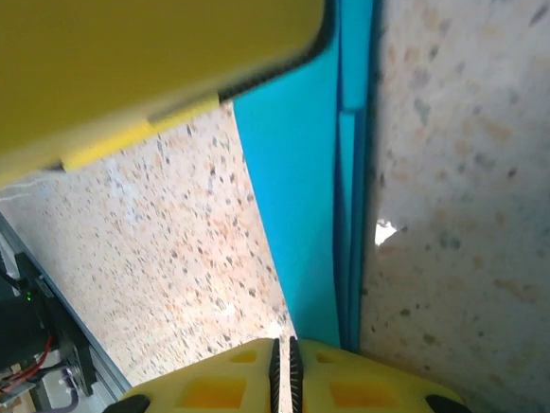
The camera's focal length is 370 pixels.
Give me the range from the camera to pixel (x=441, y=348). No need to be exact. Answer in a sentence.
Its depth is about 3 inches.
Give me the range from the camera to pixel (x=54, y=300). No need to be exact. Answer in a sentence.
Its depth is about 14 inches.
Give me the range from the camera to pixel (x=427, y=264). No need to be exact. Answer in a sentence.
Its depth is about 3 inches.
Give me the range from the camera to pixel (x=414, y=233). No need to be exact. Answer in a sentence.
Its depth is about 3 inches.
